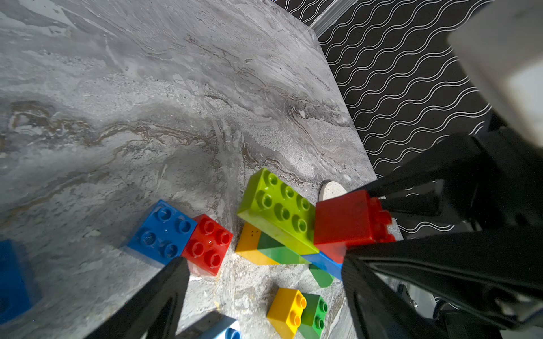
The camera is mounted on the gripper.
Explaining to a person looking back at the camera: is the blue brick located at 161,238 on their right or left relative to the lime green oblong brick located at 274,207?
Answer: Right
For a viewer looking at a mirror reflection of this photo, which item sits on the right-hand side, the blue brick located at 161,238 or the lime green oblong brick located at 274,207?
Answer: The blue brick
